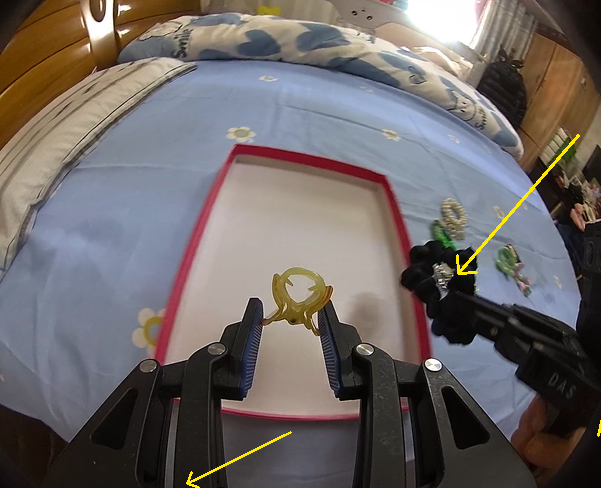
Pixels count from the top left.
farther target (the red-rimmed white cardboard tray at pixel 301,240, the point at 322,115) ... the point at 322,115
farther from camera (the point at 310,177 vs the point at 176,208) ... the point at 310,177
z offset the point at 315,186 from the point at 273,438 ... 6.4 inches
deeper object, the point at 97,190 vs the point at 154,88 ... the point at 154,88
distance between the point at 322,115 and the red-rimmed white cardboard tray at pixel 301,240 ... 12.9 inches
